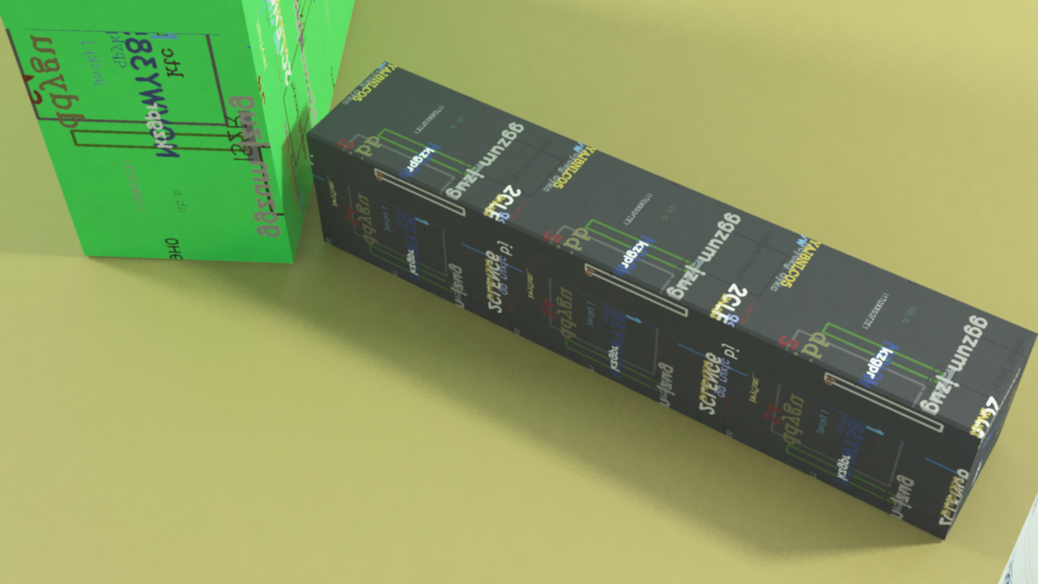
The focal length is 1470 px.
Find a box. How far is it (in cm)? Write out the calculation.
Pixel: (672, 293)
Endpoints: (612, 380), (692, 189)
Apparent size = √((692 − 612)² + (380 − 189)²) = 207 px
True size ≈ 5.6 cm
Depth = focal length × true size / apparent size = 1470 × 5.6 / 207 = 39.8 cm
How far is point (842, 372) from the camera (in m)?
0.35
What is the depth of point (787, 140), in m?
0.47
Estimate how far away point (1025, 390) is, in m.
0.40
